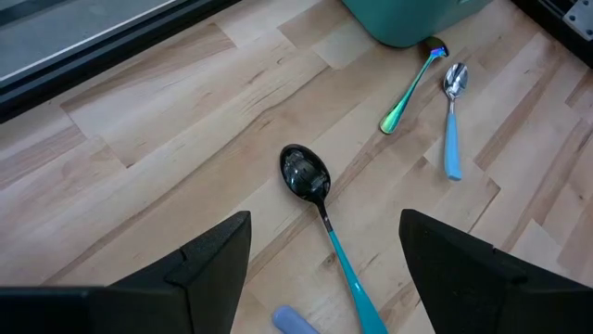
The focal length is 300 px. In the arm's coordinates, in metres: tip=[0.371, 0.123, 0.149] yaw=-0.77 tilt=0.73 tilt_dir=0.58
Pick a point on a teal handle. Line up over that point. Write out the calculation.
Teal handle: pixel (365, 311)
Spot straight below the gripper: (275, 257)
Error right in the picture ≈ 0.076 m
Error up in the picture ≈ -0.044 m
Picture right, in the arm's axes = (cos(yaw), sin(yaw)) = (cos(-0.77), sin(-0.77)) = (0.718, -0.696)
Picture up, in the arm's axes = (-sin(yaw), cos(yaw)) = (0.696, 0.718)
Move = error right · picture right + error up · picture up = 0.076 · (0.718, -0.696) + (-0.044) · (0.696, 0.718) = (0.024, -0.084) m
Target = tip + move = (0.371, 0.123) + (0.024, -0.084) = (0.395, 0.039) m
Length of the move = √(0.024² + (-0.084)²) = 0.087 m
Lined up before moving (within 0.02 m)? 0.087 ≥ 0.02, so no
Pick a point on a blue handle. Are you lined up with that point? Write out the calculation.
Blue handle: pixel (451, 145)
Spot straight below the gripper: (275, 257)
Error right in the picture ≈ 0.189 m
Error up in the picture ≈ 0.117 m
Picture right, in the arm's axes = (cos(yaw), sin(yaw)) = (cos(-0.77), sin(-0.77)) = (0.718, -0.696)
Picture up, in the arm's axes = (-sin(yaw), cos(yaw)) = (0.696, 0.718)
Move = error right · picture right + error up · picture up = 0.189 · (0.718, -0.696) + 0.117 · (0.696, 0.718) = (0.217, -0.048) m
Target = tip + move = (0.371, 0.123) + (0.217, -0.048) = (0.588, 0.075) m
Length of the move = √(0.217² + (-0.048)²) = 0.222 m
Lined up (within 0.02 m)? 0.222 ≥ 0.02, so no
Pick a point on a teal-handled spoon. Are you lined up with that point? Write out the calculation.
Teal-handled spoon: pixel (306, 174)
Spot straight below the gripper: (275, 257)
Error right in the picture ≈ 0.025 m
Error up in the picture ≈ 0.072 m
Picture right, in the arm's axes = (cos(yaw), sin(yaw)) = (cos(-0.77), sin(-0.77)) = (0.718, -0.696)
Picture up, in the arm's axes = (-sin(yaw), cos(yaw)) = (0.696, 0.718)
Move = error right · picture right + error up · picture up = 0.025 · (0.718, -0.696) + 0.072 · (0.696, 0.718) = (0.068, 0.034) m
Target = tip + move = (0.371, 0.123) + (0.068, 0.034) = (0.439, 0.157) m
Length of the move = √(0.068² + 0.034²) = 0.076 m
Lined up (within 0.02 m)? 0.076 ≥ 0.02, so no
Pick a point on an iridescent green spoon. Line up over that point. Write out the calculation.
Iridescent green spoon: pixel (439, 52)
Spot straight below the gripper: (275, 257)
Error right in the picture ≈ 0.197 m
Error up in the picture ≈ 0.244 m
Picture right, in the arm's axes = (cos(yaw), sin(yaw)) = (cos(-0.77), sin(-0.77)) = (0.718, -0.696)
Picture up, in the arm's axes = (-sin(yaw), cos(yaw)) = (0.696, 0.718)
Move = error right · picture right + error up · picture up = 0.197 · (0.718, -0.696) + 0.244 · (0.696, 0.718) = (0.311, 0.038) m
Target = tip + move = (0.371, 0.123) + (0.311, 0.038) = (0.682, 0.161) m
Length of the move = √(0.311² + 0.038²) = 0.313 m
Lined up before moving (within 0.02 m)? 0.313 ≥ 0.02, so no
